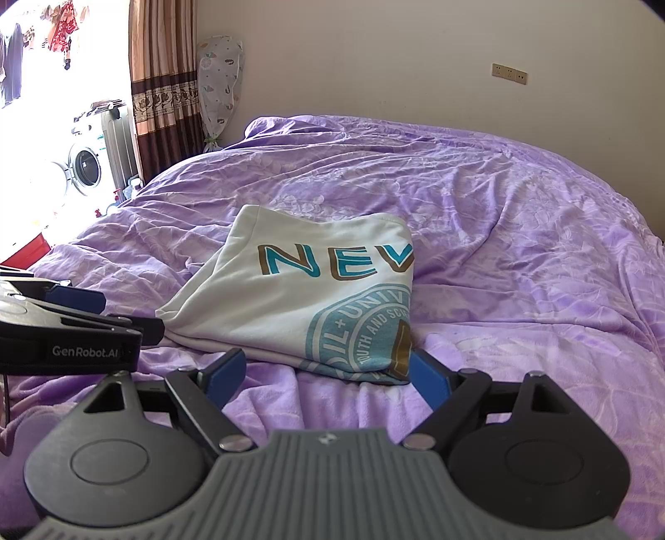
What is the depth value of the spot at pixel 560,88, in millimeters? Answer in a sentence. As far as I can tell, the spot at pixel 560,88 is 1361 millimetres from the camera.
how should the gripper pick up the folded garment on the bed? pinch a folded edge gently and lift slowly
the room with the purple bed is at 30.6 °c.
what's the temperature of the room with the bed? the room is at 30.6 °c.
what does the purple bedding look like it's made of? it looks like a soft fabric with a faint pattern.
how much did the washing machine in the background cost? i can't tell what the washing machine cost from a photo.
